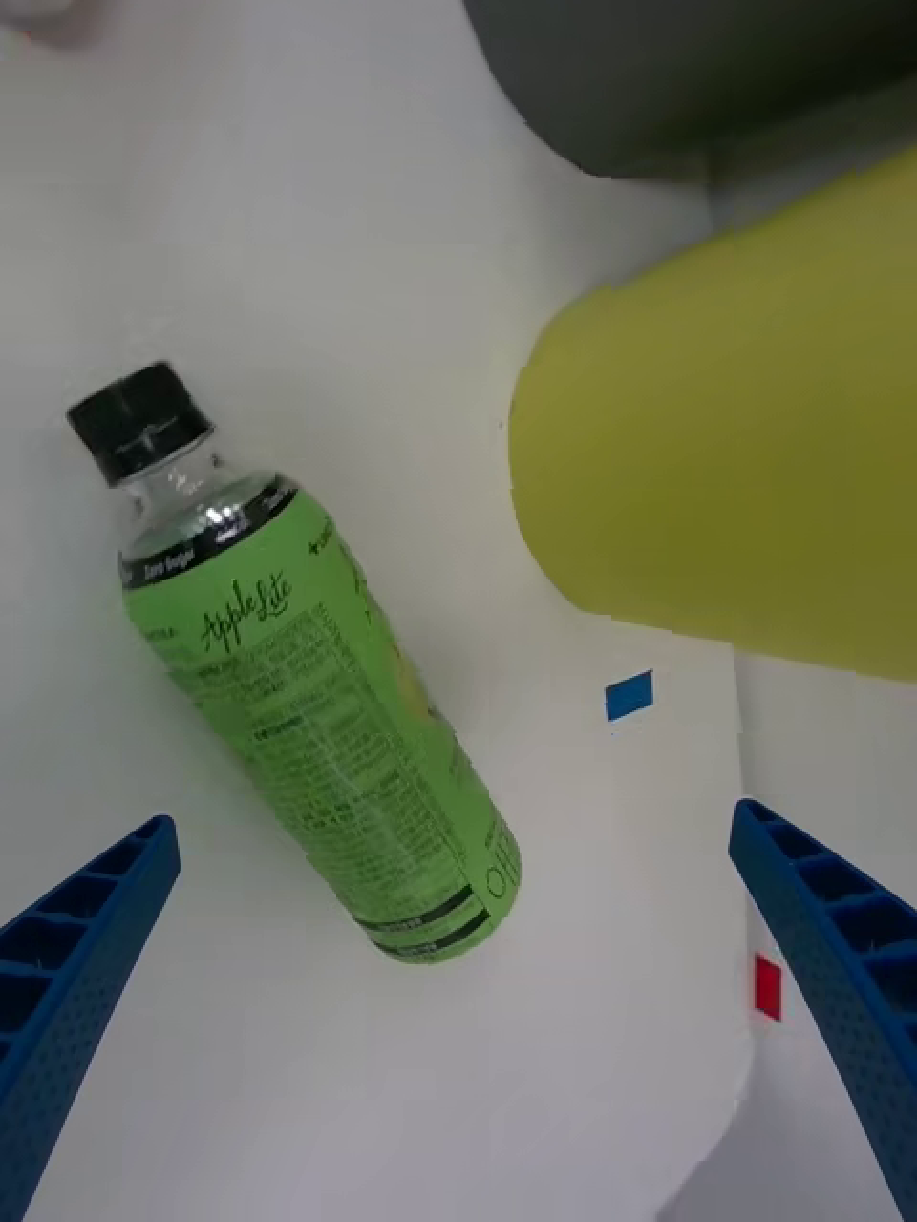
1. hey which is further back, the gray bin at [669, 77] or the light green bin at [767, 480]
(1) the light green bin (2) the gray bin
(2)
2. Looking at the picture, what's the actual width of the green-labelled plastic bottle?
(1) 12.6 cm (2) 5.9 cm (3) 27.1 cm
(2)
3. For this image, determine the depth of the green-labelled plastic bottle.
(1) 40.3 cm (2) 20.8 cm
(2)
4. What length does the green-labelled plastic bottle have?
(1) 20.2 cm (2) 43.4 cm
(1)
